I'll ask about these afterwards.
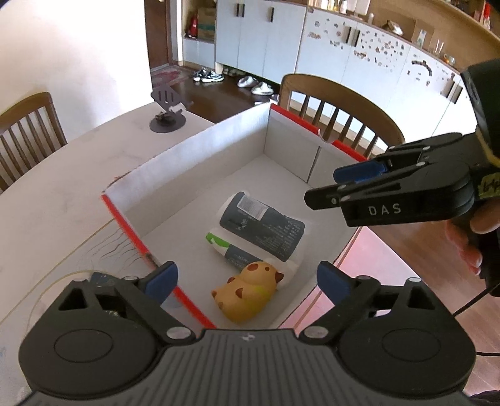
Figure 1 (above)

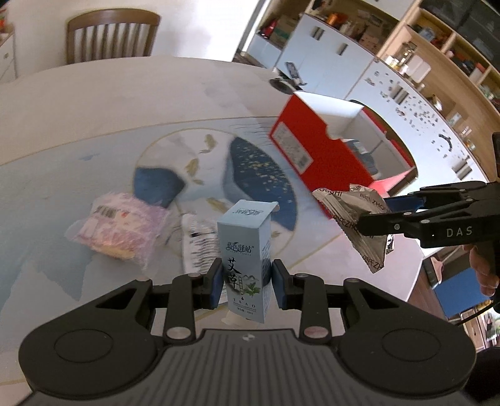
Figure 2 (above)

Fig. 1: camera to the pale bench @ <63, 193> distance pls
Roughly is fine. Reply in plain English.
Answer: The distance from the camera to the pale bench @ <63, 193> is 332 mm.
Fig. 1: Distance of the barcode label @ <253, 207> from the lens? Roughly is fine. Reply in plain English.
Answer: The barcode label @ <253, 207> lies at roughly 276 mm from the camera.
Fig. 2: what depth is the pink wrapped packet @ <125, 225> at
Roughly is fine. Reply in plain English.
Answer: The estimated depth of the pink wrapped packet @ <125, 225> from the camera is 196 mm.
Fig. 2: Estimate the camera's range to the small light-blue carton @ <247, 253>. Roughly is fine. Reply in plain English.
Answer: The camera sees the small light-blue carton @ <247, 253> at a depth of 118 mm.
